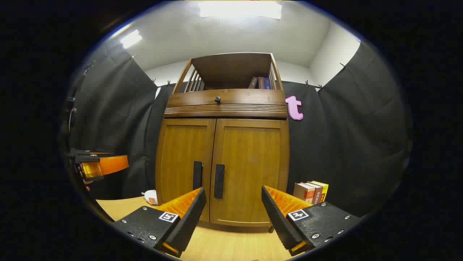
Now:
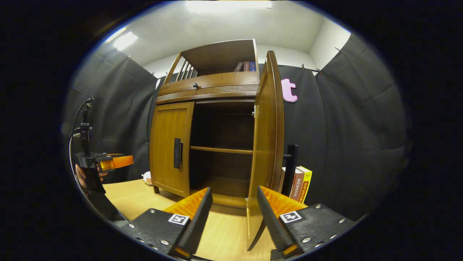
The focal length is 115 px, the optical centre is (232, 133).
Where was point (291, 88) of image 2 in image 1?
[297, 106]
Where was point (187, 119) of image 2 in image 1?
[205, 138]
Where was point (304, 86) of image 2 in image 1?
[308, 103]
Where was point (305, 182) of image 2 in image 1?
[322, 194]
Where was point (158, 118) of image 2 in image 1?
[167, 134]
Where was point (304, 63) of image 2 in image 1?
[307, 79]
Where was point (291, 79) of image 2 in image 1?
[296, 96]
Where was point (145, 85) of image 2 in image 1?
[145, 92]
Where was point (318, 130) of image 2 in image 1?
[322, 146]
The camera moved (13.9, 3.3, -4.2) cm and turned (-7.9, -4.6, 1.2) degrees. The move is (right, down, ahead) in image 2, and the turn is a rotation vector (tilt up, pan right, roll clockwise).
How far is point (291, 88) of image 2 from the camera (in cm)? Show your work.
Same point in image 1: (297, 106)
Lens distortion: too large to triangulate
Estimated depth ~ 87.1 cm
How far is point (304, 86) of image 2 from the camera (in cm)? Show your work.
Same point in image 1: (308, 103)
Lens distortion: too large to triangulate
Estimated depth ~ 83.9 cm
